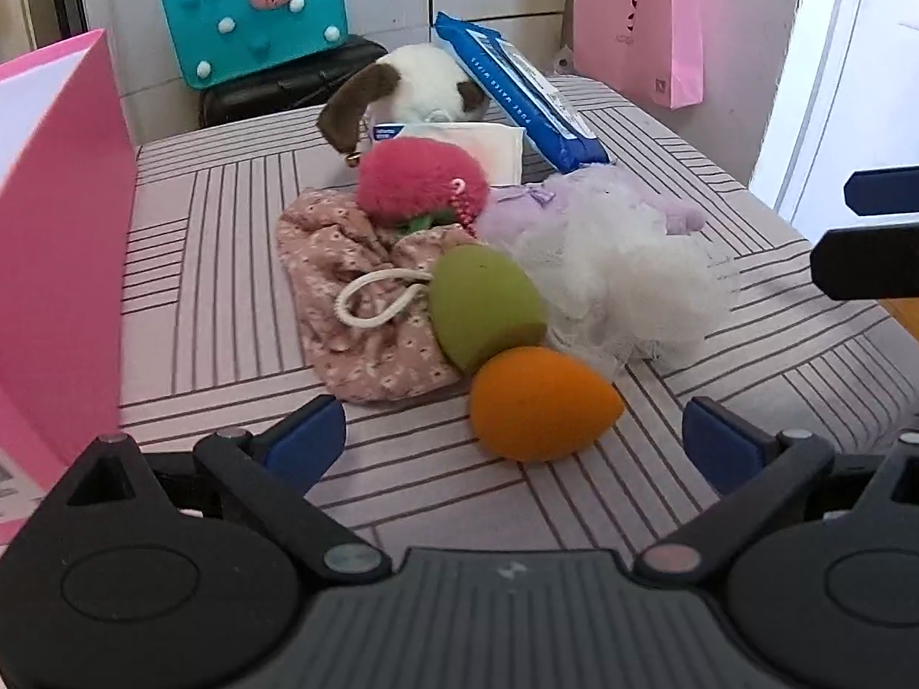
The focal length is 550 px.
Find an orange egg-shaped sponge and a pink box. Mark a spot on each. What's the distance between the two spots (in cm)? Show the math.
Orange egg-shaped sponge: at (540, 405), depth ≈ 16.8 cm
Pink box: at (61, 165), depth ≈ 16.7 cm
Offset across the image ≈ 21.5 cm
Depth offset = 16.8 − 16.7 = 0.1 cm
Distance = √(offset across the image² + depth offset²) = √(21.5² + 0.1²) = 21.5 cm
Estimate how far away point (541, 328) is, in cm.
18.9
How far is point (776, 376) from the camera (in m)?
0.219
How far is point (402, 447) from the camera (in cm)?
18.7
